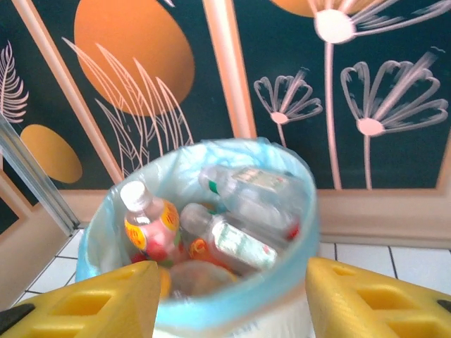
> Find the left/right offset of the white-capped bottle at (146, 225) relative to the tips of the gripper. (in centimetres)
left by 9.6 centimetres
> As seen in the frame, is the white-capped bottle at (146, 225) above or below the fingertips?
above
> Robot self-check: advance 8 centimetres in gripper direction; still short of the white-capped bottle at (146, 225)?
yes
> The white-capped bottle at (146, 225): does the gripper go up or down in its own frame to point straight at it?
down
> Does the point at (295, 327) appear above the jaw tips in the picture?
no
